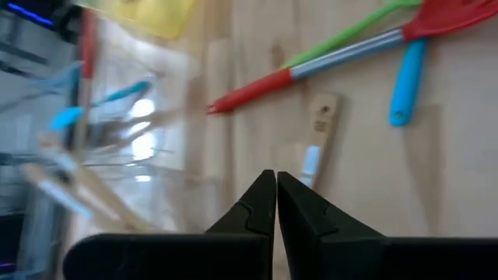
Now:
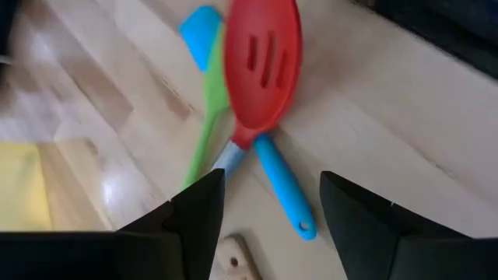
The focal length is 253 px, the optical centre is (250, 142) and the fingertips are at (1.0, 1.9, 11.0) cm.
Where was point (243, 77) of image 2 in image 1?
out of view
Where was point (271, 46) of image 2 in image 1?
out of view
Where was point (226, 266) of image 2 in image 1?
[315, 108]
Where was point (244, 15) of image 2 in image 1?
out of view
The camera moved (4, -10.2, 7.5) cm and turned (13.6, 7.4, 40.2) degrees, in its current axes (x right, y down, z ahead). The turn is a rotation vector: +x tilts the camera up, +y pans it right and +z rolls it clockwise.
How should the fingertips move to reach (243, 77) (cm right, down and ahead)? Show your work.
Match in image 1: out of view, so can't triangulate
Depth ≈ 17.5 cm
Right of the camera = (x − centre x) × depth ÷ focal length = (243 − 250) × 17.5 ÷ 253 = -0.5 cm
Down from the camera = (y − centre y) × depth ÷ focal length = (77 − 142) × 17.5 ÷ 253 = -4.5 cm
From the fingertips = (right, down, depth) − fingertips = (-0.5, -4.5, 17.5) − (1.0, 1.9, 11.0) = (-1.5, -6.4, 6.5) cm
Between the fingers? no
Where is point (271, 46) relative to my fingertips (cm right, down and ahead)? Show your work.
Match in image 1: out of view, so can't triangulate
Depth ≈ 15.2 cm
Right of the camera = (x − centre x) × depth ÷ focal length = (271 − 250) × 15.2 ÷ 253 = 1.3 cm
Down from the camera = (y − centre y) × depth ÷ focal length = (46 − 142) × 15.2 ÷ 253 = -5.8 cm
From the fingertips = (right, down, depth) − fingertips = (1.3, -5.8, 15.2) − (1.0, 1.9, 11.0) = (0.3, -7.7, 4.2) cm
Between the fingers? no
